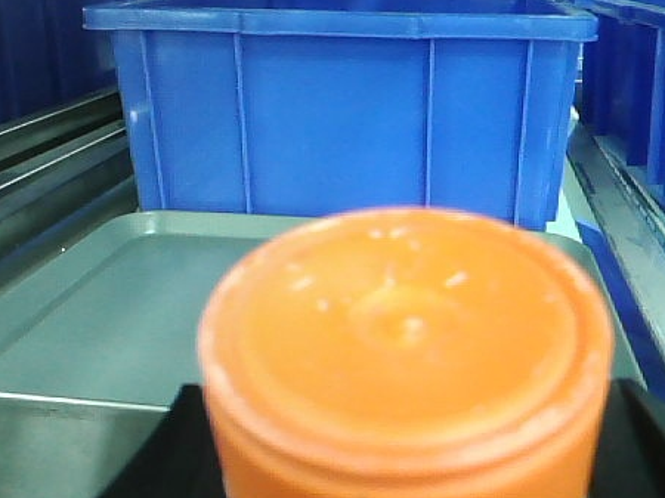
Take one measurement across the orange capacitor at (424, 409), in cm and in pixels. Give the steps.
Physical size ~ 4.1 cm
Edges: (206, 409), (603, 409)
Size in the image = 603 - 206 = 397 px
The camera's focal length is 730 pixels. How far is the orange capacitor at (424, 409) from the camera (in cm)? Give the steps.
Distance = focal length * physical size / size in the image = 730 * 4.1 / 397 = 7.5 cm
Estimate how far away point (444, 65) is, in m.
0.51
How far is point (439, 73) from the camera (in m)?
0.52
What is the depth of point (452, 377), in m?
0.07
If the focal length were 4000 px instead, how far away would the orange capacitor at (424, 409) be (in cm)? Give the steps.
Distance = focal length * physical size / size in the image = 4000 * 4.1 / 397 = 41.3 cm
